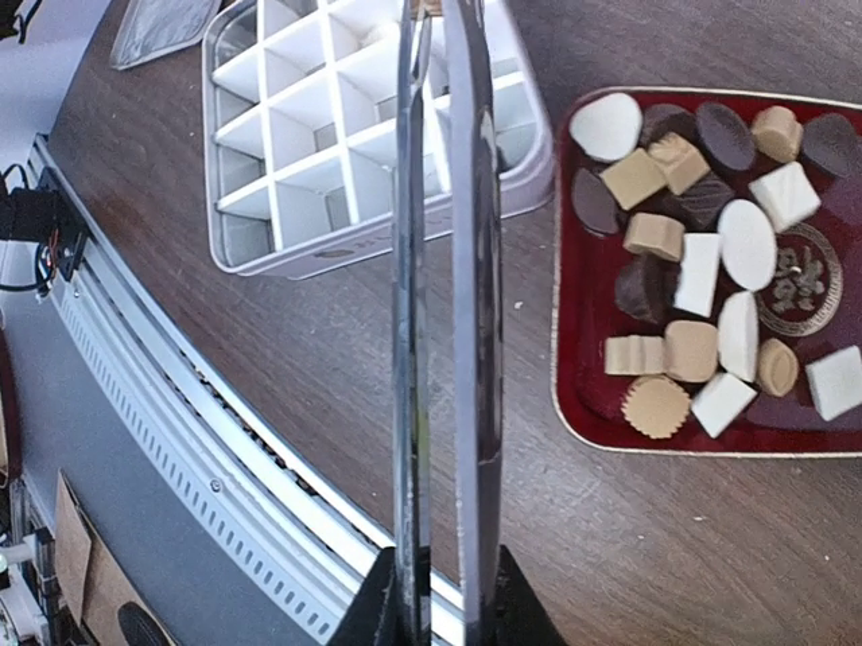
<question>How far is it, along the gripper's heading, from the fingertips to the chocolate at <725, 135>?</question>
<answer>12.4 cm</answer>
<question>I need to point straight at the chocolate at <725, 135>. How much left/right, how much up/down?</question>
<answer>Right 12.8 cm and up 9.6 cm</answer>
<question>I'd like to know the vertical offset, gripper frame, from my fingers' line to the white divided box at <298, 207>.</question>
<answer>Up 4.9 cm</answer>
